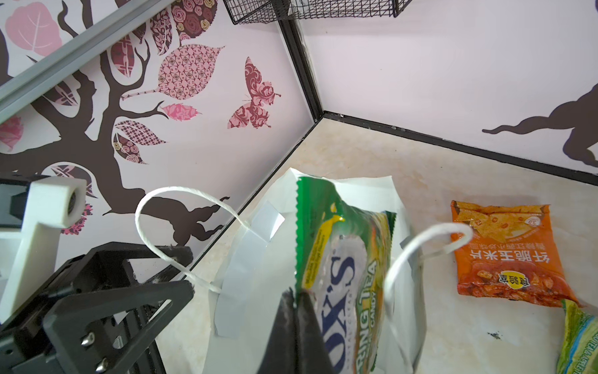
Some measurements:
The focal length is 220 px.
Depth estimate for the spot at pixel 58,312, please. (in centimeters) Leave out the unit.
13.8
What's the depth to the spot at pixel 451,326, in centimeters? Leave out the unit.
34.7
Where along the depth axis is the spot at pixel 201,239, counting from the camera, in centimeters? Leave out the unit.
65.3
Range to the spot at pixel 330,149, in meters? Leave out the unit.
0.639
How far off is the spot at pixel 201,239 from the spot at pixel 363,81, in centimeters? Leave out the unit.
61.3
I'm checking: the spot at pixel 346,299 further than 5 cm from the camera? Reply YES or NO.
YES
